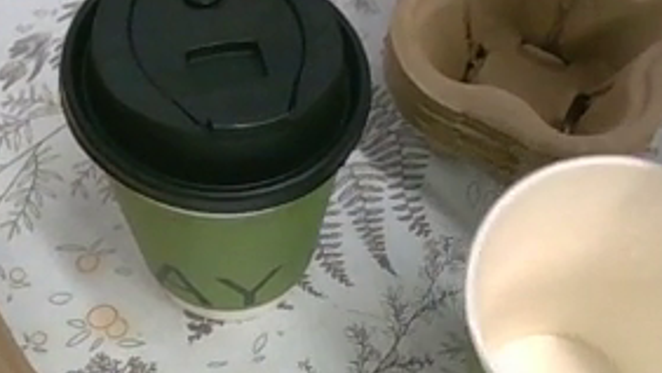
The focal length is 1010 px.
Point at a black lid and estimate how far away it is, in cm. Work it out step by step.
Pixel: (214, 69)
Opposite edges: (65, 40), (364, 121)
Size in pixels = √((364 − 65)² + (121 − 40)²) = 310 px
Real size ≈ 8.9 cm
Depth = focal length × real size ÷ size in pixels = 1010 × 8.9 ÷ 310 = 29.0 cm
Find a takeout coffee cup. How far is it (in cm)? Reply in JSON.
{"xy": [630, 315], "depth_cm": 32.5}
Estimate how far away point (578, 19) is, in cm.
40.5
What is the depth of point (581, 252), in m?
0.312
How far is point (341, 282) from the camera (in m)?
0.395
